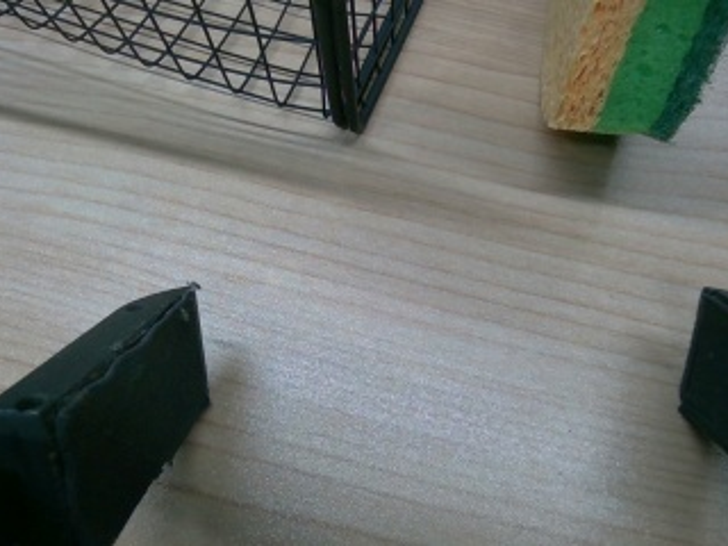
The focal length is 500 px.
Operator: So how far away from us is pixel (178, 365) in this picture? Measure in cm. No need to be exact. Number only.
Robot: 8
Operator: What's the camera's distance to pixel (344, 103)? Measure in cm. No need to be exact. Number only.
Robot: 11
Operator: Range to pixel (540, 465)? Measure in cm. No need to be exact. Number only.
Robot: 9
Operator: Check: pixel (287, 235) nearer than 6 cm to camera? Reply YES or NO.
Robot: NO
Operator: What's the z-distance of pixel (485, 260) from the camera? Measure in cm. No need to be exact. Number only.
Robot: 11
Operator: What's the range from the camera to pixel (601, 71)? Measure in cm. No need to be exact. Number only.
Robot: 9
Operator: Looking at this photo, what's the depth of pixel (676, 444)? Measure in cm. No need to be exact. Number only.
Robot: 9
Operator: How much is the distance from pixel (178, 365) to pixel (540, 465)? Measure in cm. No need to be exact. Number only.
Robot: 6
